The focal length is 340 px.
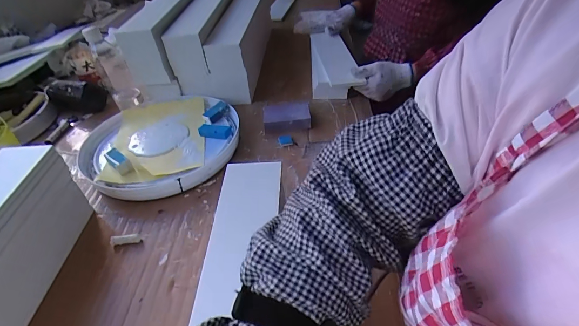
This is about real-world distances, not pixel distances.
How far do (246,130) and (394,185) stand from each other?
1.713 ft

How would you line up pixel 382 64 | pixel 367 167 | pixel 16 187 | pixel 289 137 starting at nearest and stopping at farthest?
pixel 367 167 < pixel 16 187 < pixel 289 137 < pixel 382 64

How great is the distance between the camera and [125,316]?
44.2 centimetres

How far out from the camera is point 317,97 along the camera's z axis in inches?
32.26

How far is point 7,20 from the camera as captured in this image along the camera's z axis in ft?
3.83

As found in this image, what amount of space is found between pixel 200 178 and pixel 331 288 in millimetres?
411

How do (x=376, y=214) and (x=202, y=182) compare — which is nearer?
(x=376, y=214)

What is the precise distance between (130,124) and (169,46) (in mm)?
198

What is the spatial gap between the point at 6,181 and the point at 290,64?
0.90 m

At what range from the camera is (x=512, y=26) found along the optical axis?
0.20m

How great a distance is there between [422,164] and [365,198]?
0.05 meters

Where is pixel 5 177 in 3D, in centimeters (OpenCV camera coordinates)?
(-40.3, 2.1, 47.9)

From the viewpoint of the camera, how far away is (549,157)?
0.547 feet

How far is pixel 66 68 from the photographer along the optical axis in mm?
1113

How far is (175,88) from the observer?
0.81m

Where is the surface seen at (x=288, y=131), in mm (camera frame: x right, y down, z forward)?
(-3, -67, 712)

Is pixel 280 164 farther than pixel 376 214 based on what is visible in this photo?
Yes

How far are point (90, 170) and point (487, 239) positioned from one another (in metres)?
0.66

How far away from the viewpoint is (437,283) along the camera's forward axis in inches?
7.02

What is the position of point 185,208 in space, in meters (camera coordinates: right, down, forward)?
(-0.179, 0.077, 0.580)

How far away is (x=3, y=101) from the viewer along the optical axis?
895 millimetres

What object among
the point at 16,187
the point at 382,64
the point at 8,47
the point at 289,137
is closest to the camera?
the point at 16,187
